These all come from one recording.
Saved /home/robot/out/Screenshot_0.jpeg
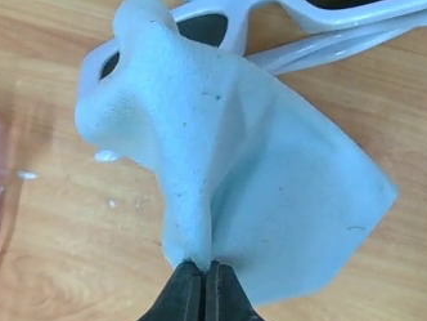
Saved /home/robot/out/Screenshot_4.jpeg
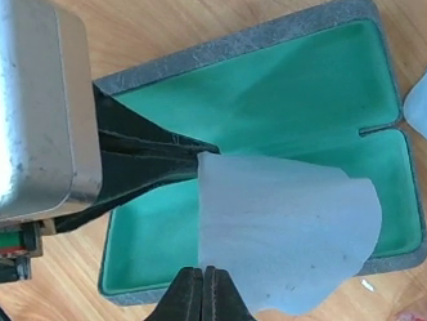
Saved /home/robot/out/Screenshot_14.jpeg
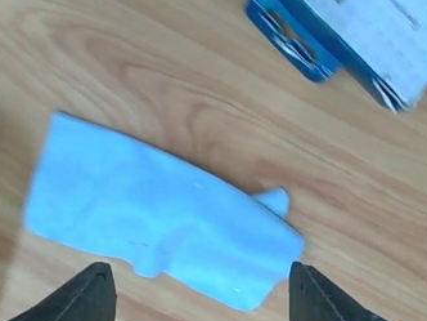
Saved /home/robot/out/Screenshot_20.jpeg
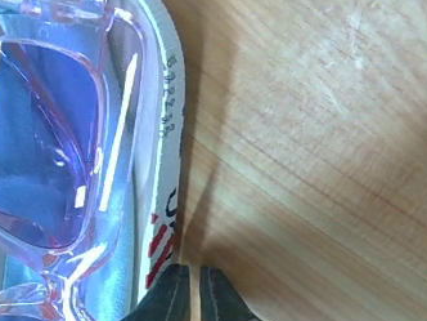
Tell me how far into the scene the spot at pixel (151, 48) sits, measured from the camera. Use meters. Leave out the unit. 0.124
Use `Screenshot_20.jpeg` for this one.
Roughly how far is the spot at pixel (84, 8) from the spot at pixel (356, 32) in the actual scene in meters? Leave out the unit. 0.060
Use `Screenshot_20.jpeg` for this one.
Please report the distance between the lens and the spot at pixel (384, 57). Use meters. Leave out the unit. 0.106
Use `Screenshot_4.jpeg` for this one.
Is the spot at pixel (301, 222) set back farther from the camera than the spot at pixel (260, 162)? No.
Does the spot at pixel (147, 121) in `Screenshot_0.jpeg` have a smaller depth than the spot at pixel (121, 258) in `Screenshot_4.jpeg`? Yes.
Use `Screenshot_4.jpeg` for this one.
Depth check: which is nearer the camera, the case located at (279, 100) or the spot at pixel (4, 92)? spot at pixel (4, 92)
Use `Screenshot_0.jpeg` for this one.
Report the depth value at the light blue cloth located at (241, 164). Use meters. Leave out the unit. 0.140
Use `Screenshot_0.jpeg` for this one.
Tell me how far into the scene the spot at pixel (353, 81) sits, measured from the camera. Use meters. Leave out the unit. 0.210
